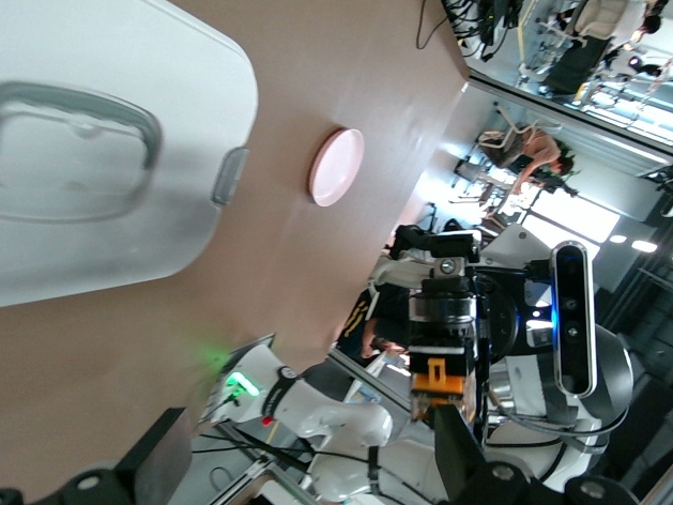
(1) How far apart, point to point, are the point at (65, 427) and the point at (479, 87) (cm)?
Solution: about 141.6cm
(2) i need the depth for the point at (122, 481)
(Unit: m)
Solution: about 0.108m
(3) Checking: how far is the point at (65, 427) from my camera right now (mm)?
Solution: about 642mm
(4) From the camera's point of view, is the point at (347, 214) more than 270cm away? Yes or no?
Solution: no
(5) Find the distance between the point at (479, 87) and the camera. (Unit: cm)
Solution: about 136.8cm
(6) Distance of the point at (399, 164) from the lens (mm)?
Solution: about 1269mm
